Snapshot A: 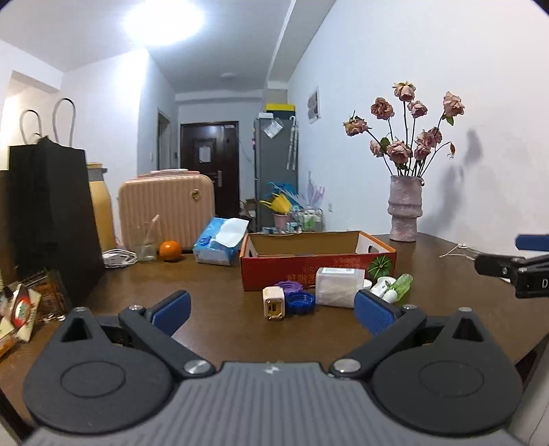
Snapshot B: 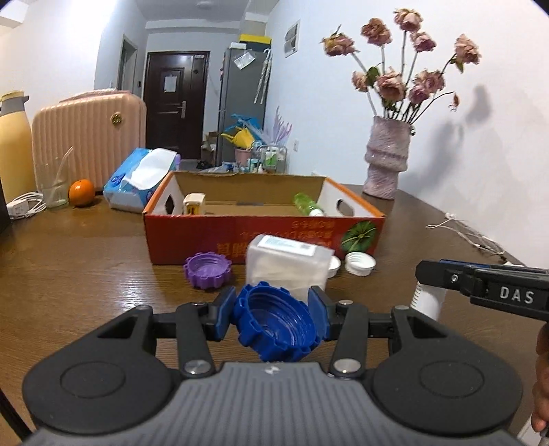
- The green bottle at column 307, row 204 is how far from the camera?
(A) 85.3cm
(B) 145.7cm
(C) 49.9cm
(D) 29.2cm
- C
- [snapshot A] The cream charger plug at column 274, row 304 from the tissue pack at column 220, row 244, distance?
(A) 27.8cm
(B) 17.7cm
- A
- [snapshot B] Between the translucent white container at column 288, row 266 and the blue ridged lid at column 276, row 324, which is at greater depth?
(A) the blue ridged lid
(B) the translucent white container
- B
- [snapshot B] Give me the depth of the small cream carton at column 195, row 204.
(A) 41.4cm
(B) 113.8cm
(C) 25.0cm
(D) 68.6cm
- A
